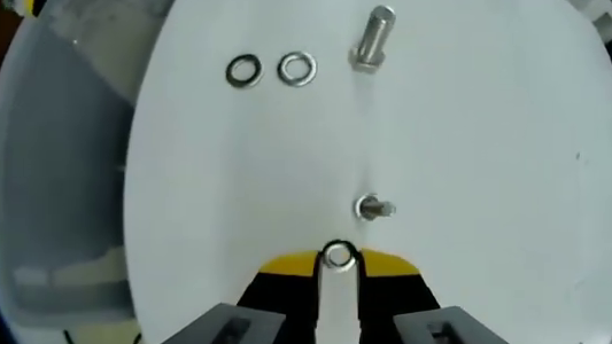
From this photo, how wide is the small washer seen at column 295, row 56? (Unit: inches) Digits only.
1.3
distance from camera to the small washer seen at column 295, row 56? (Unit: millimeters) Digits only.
212
